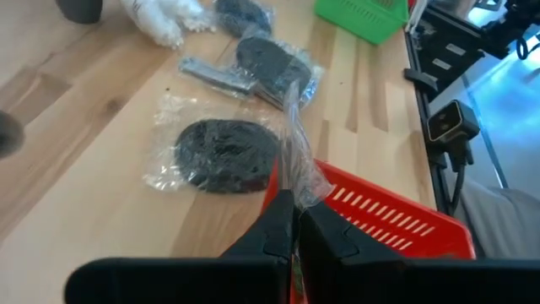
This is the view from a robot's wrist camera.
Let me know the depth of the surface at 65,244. 16.4 centimeters
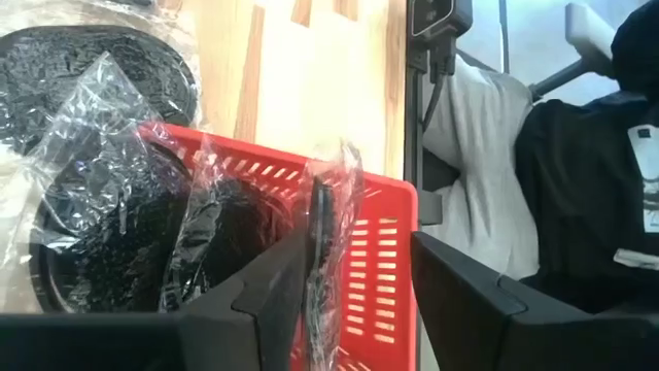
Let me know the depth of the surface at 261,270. 7.5 centimeters
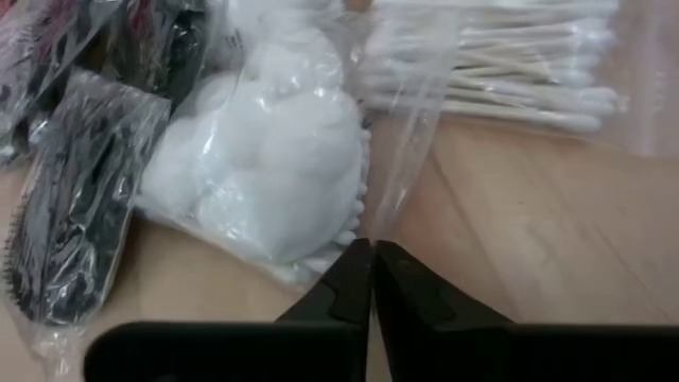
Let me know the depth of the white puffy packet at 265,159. 10.8 centimeters
